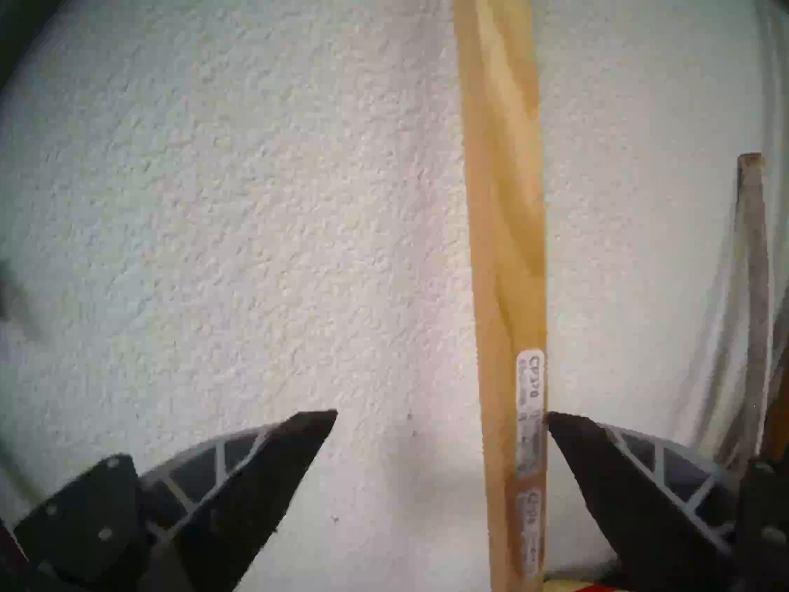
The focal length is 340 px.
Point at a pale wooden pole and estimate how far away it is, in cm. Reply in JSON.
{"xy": [493, 20], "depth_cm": 8.7}
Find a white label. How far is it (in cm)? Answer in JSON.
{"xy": [531, 360], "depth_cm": 11.5}
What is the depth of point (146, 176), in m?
0.106
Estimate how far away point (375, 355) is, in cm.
17.5
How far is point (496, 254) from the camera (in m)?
0.103
